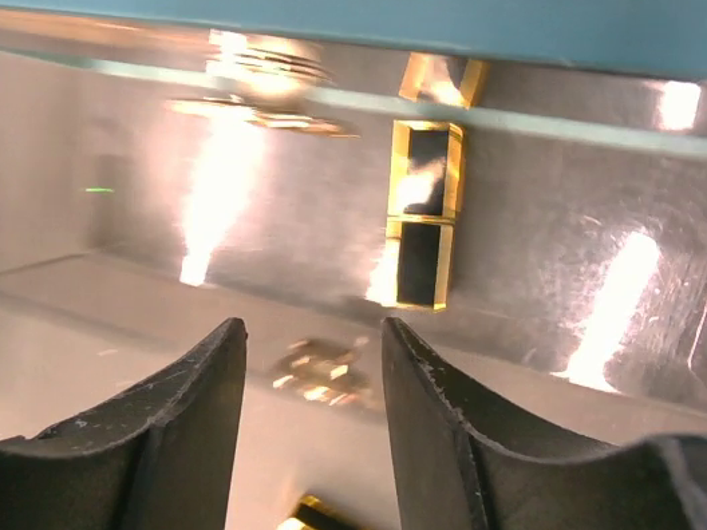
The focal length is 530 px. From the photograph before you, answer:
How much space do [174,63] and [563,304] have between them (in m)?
0.213

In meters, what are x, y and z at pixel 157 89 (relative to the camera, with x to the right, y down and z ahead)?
(-0.099, -0.089, 0.258)

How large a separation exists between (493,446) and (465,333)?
0.580 ft

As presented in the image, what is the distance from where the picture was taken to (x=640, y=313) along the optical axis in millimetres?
218

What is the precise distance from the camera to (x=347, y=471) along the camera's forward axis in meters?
0.270

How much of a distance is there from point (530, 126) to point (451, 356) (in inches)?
4.16

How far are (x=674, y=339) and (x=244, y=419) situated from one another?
0.206 meters

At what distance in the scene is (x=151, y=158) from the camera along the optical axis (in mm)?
267

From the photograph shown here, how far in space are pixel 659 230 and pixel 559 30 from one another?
172 mm

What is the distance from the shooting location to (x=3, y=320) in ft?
1.043

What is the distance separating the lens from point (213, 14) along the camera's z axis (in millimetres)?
79

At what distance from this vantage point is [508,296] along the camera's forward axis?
9.10 inches

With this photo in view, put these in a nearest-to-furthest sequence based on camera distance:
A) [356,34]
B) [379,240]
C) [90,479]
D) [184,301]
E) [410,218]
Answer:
[90,479]
[356,34]
[410,218]
[379,240]
[184,301]

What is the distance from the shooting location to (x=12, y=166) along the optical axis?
293mm

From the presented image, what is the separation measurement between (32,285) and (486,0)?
0.322m

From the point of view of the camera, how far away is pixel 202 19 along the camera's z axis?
8.0cm

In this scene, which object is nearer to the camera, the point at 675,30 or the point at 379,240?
the point at 675,30

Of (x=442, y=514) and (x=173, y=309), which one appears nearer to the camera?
(x=442, y=514)

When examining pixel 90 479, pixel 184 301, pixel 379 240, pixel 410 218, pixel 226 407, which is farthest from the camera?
pixel 184 301

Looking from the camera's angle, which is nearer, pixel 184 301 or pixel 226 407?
pixel 226 407

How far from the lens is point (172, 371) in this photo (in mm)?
100

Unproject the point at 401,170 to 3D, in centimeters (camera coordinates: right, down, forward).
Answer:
(2.0, -3.9, 21.9)

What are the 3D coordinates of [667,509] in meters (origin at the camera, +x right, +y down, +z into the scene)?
(0.020, 0.016, 0.035)
